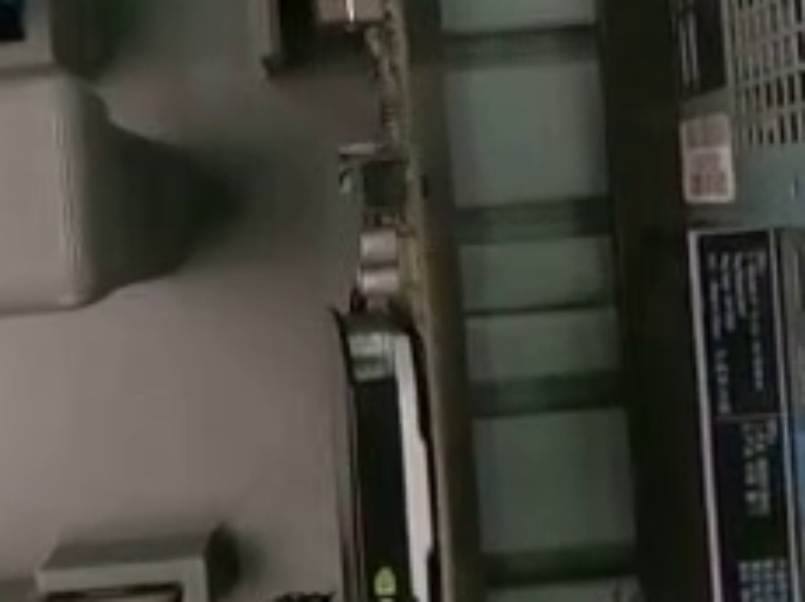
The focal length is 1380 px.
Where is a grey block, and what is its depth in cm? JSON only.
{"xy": [12, 201], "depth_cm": 16.7}
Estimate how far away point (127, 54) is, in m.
0.31
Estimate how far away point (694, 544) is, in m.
0.30
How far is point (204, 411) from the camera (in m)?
0.31
